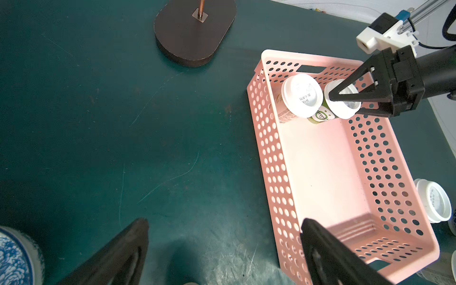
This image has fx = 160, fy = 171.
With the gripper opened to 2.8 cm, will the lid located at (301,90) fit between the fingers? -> no
